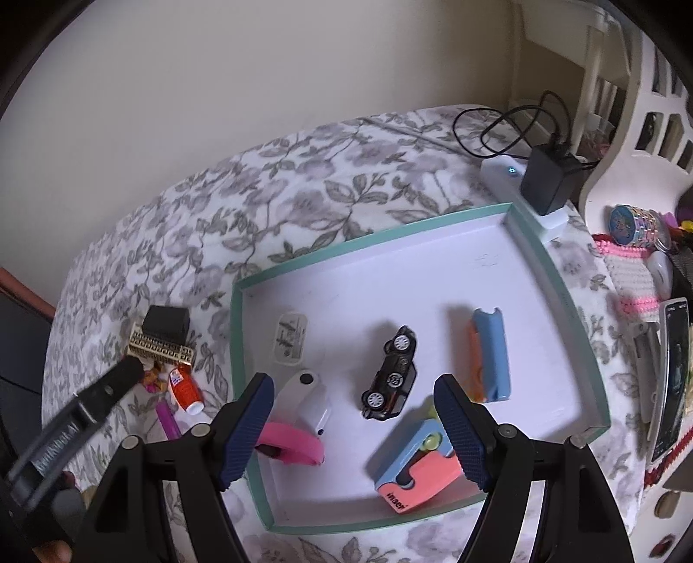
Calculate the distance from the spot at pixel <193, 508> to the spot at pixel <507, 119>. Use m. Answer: roughly 0.559 m
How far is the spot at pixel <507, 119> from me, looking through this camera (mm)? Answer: About 320 mm from the camera.
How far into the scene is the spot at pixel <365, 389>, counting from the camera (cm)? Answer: Looks like 20.6 cm.
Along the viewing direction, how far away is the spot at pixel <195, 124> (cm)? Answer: Roughly 35.0 cm.
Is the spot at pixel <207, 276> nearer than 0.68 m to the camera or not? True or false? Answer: True
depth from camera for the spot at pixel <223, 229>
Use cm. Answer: 32.3 cm.
